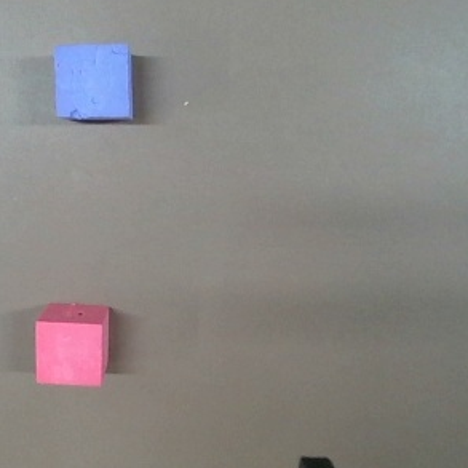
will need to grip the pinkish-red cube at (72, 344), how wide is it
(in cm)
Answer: 6.6
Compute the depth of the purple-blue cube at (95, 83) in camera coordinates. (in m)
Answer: 0.512
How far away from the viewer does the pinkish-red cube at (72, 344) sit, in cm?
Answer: 55.4
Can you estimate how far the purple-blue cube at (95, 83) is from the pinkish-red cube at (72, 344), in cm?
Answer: 22.6
